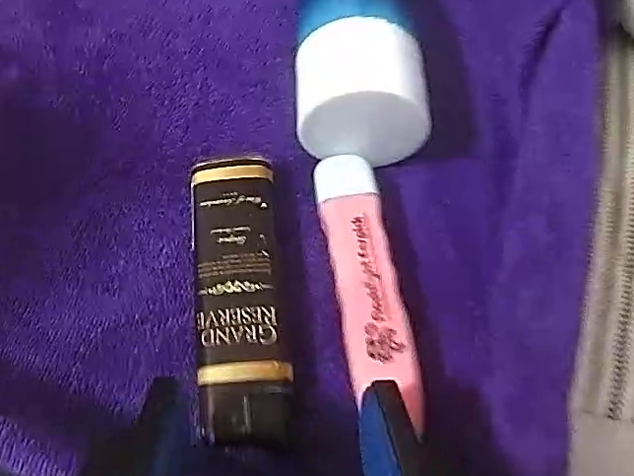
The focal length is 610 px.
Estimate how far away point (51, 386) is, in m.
0.151
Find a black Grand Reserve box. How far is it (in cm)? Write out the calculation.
Position in the image: (243, 303)
Edges: (195, 306), (283, 303)
Span in pixels = √((283 - 195)² + (306 - 303)²) = 88 px
Real span ≈ 2.2 cm
Depth = focal length × real span / span in pixels = 610 × 2.2 / 88 = 15.2 cm
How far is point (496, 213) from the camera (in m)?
0.165
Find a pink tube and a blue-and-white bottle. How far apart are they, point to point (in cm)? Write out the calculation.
Pink tube: at (368, 278), depth ≈ 14.8 cm
Blue-and-white bottle: at (358, 46), depth ≈ 15.2 cm
Gap in the image plane ≈ 6.0 cm
Depth gap = 15.2 - 14.8 = 0.4 cm
Straight-line distance = √(gap in the image plane² + depth gap²) = √(6.0² + 0.4²) = 6.0 cm
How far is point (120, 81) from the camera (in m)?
0.198
